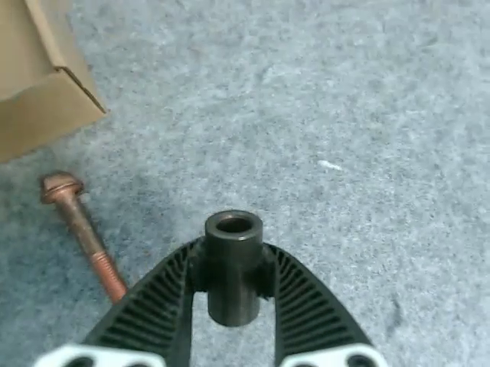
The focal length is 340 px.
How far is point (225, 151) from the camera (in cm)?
19.5
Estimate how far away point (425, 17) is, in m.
0.222
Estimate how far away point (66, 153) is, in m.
0.191
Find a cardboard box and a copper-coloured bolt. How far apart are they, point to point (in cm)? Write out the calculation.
Cardboard box: at (50, 99), depth ≈ 16.0 cm
Copper-coloured bolt: at (62, 189), depth ≈ 17.5 cm
Difference across the image ≈ 4.2 cm
Depth difference = 17.5 − 16.0 = 1.5 cm
Straight-line distance = √(difference across the image² + depth difference²) = √(4.2² + 1.5²) = 4.5 cm
